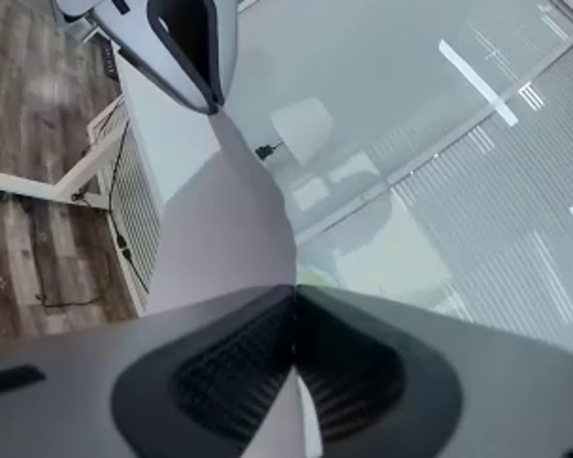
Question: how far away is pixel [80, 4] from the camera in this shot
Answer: approximately 10.7cm

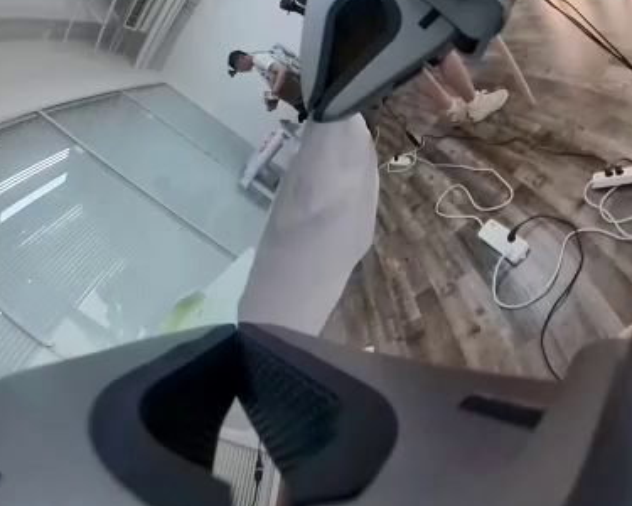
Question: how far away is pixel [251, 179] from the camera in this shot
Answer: approximately 204.8cm

